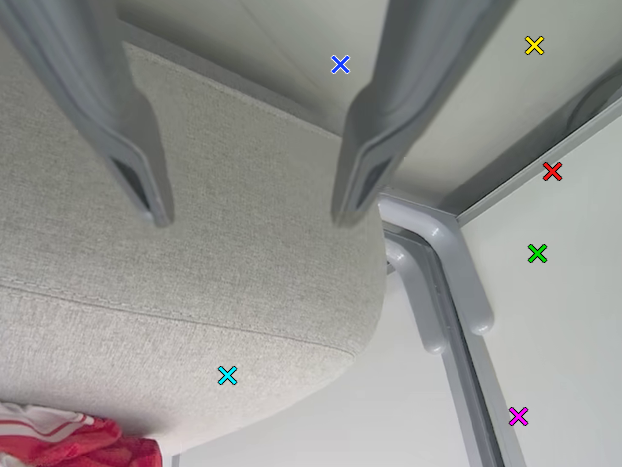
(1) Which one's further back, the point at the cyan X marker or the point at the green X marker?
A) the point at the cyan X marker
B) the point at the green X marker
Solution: B
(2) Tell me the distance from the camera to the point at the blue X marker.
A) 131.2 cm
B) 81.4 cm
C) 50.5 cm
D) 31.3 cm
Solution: C
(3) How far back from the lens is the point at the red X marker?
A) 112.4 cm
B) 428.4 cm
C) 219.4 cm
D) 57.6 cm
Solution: D
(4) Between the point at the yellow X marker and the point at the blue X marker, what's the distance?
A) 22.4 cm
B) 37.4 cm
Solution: A
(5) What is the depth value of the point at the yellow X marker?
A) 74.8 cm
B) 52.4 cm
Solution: B
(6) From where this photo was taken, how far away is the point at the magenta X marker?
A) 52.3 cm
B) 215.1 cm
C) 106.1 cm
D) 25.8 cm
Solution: A
